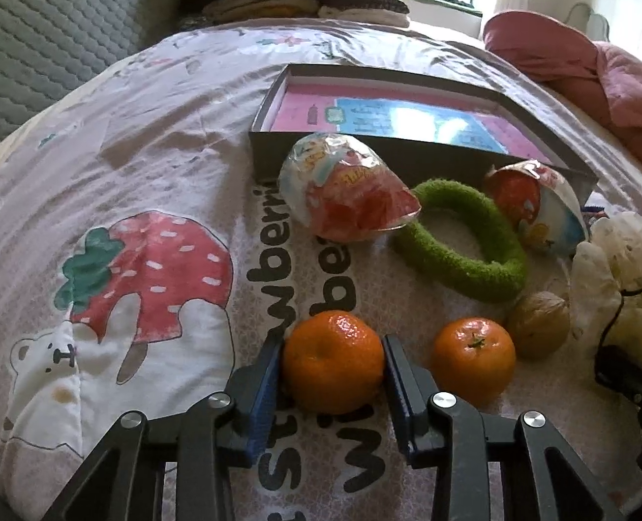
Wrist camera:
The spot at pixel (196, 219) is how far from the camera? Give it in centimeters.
16.7 cm
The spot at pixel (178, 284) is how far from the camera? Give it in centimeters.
13.7 cm
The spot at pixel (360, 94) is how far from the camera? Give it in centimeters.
32.1 cm
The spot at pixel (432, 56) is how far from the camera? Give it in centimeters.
51.1 cm
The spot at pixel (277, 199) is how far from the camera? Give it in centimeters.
18.6 cm
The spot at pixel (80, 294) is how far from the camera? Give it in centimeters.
13.0 cm
